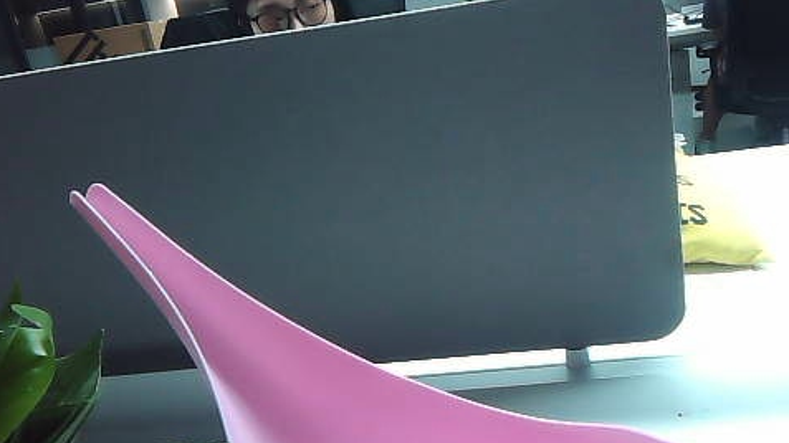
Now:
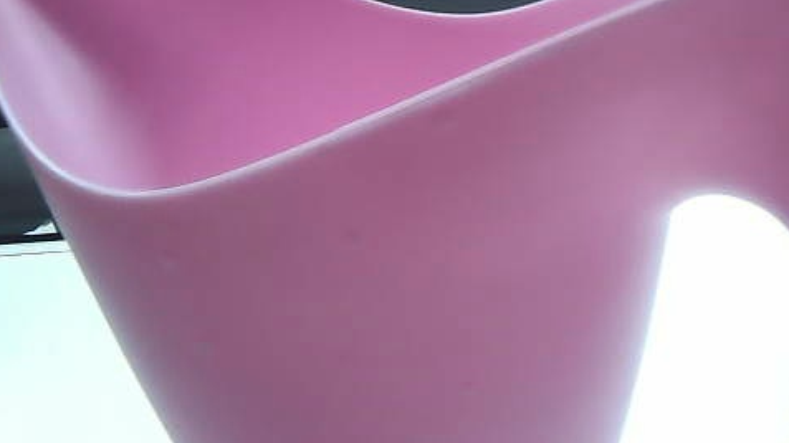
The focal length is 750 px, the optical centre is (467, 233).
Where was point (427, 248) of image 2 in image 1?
out of view
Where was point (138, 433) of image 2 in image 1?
out of view
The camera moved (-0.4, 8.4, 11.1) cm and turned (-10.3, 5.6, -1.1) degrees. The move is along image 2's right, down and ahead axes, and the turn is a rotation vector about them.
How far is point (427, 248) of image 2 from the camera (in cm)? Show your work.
Same point in image 1: out of view, so can't triangulate
Depth by eye ≈ 12.4 cm
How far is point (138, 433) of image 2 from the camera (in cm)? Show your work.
Same point in image 1: out of view, so can't triangulate
Depth by eye ≈ 34.6 cm
